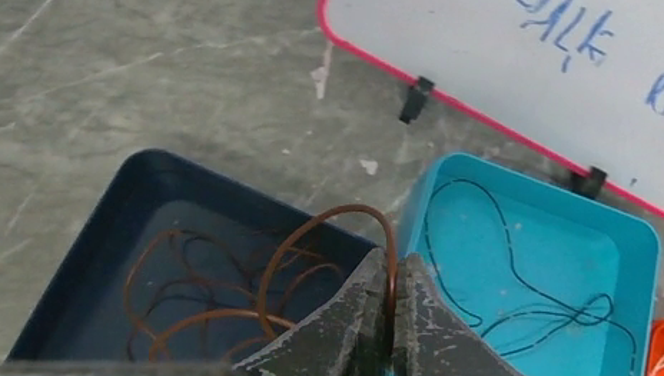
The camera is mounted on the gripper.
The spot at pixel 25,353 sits 15.0 inches from the camera.
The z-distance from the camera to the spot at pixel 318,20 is 19.6 inches.
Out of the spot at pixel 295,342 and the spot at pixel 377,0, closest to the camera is the spot at pixel 295,342.
